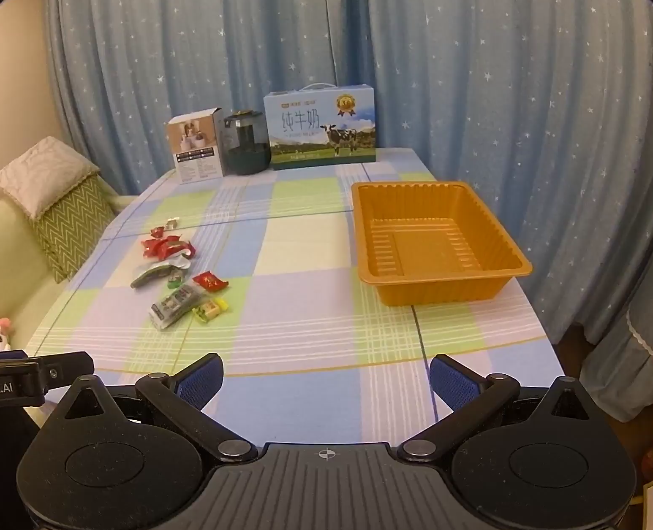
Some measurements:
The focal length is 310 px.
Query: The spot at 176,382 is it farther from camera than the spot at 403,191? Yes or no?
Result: No
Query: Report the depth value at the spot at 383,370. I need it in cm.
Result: 32.0 centimeters
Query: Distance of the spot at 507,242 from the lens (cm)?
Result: 37.9 centimeters
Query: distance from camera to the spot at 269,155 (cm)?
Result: 81.5 centimeters
